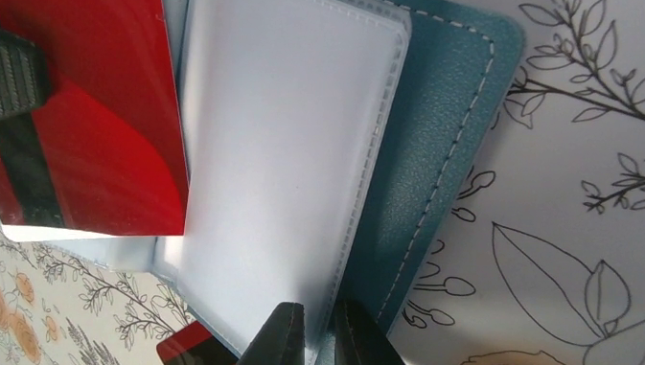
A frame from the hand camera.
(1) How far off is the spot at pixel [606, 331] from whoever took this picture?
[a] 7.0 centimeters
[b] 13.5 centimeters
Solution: [a]
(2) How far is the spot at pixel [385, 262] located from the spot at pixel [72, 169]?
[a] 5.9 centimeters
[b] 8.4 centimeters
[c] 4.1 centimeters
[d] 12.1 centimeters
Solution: [b]
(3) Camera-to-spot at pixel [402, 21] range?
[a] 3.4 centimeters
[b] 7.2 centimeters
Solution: [b]
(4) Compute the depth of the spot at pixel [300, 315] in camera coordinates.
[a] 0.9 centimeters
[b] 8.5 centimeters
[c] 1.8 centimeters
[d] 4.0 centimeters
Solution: [b]
